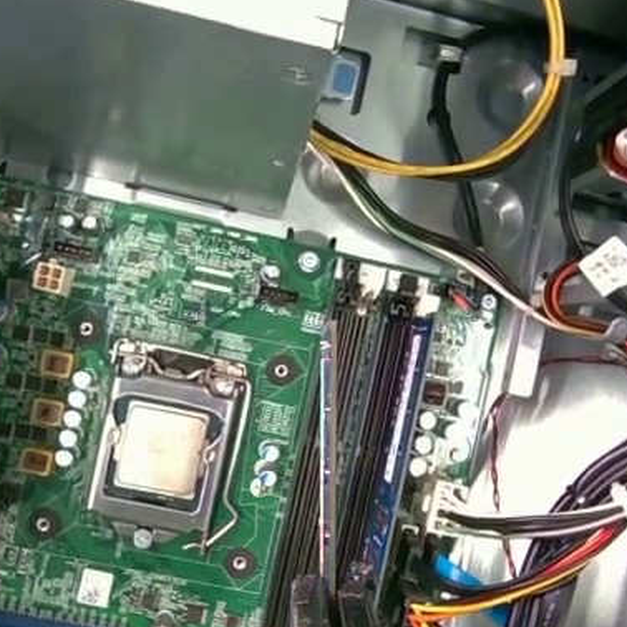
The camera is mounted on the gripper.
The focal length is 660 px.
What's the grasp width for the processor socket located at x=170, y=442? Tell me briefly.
Around 4.9 cm, I'd say.
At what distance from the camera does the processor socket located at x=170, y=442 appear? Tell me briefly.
Maybe 24.5 cm.
